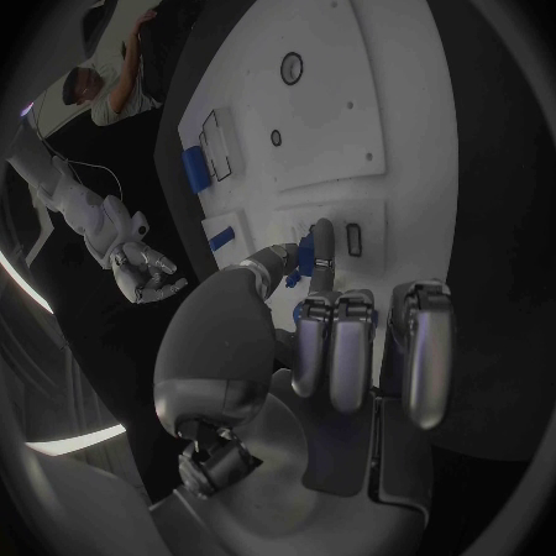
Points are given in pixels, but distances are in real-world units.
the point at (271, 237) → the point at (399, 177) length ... 6 in
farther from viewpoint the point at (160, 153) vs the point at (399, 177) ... The point at (160, 153)
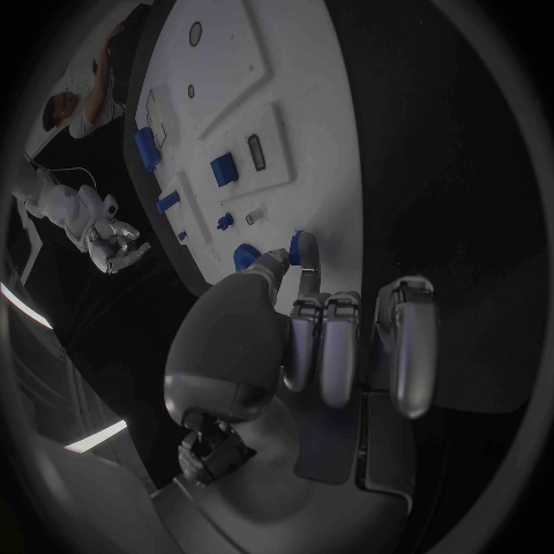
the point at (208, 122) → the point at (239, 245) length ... 5 in
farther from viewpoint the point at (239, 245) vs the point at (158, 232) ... The point at (158, 232)
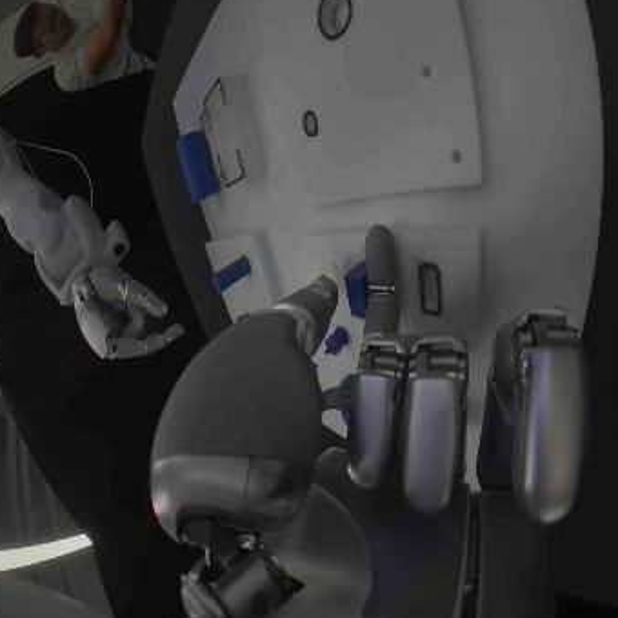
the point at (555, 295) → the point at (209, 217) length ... 14 in
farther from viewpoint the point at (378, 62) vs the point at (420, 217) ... The point at (420, 217)
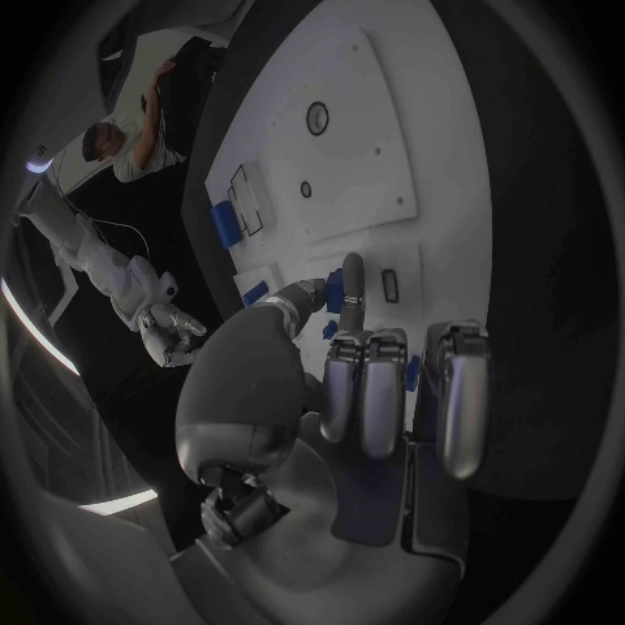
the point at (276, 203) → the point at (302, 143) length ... 3 in
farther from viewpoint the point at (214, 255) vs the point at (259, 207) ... The point at (214, 255)
